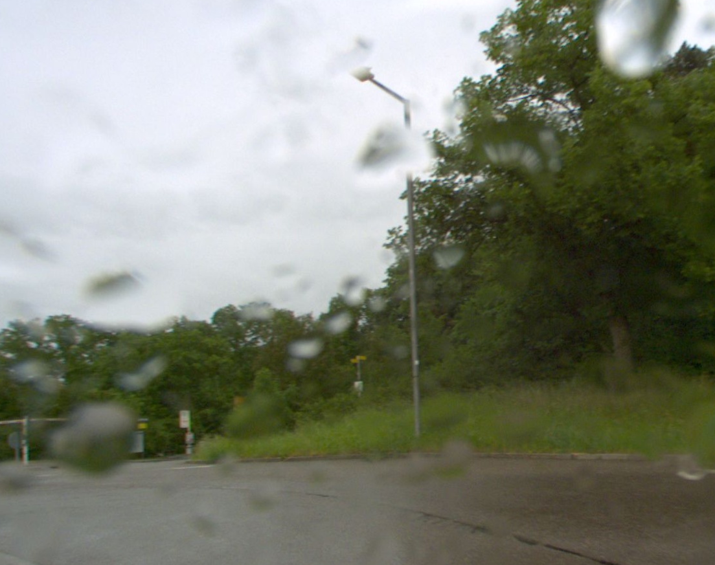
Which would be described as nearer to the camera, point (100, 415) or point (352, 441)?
point (352, 441)

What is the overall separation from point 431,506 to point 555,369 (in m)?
14.6

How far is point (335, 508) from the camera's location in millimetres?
8220

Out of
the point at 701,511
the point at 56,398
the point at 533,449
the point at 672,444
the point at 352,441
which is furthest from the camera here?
the point at 56,398

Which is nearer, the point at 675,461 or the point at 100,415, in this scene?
the point at 675,461

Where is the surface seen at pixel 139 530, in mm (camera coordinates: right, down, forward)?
(-2468, 2906, 8078)

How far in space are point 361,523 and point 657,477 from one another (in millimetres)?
4092

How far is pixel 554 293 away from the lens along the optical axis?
26248mm

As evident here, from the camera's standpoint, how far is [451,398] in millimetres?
18429

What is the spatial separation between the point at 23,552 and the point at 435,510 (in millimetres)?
4237

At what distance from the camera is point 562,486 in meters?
7.79

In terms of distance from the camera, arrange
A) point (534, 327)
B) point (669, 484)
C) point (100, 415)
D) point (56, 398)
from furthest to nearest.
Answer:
point (100, 415), point (56, 398), point (534, 327), point (669, 484)

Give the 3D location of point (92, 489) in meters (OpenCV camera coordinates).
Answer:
(-4.53, 3.71, 12.56)

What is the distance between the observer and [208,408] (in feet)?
238

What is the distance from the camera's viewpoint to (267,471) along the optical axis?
13.5m

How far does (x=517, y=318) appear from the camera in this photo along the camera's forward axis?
993 inches

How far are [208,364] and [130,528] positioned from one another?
69.0 meters

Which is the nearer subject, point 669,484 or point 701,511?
point 701,511

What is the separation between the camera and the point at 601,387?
15050 mm

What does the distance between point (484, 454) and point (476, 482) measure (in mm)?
3403

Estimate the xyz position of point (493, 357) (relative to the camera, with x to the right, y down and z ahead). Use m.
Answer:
(5.24, 2.77, 23.91)

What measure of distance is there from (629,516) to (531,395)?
9531mm

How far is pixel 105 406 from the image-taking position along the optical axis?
56235 millimetres
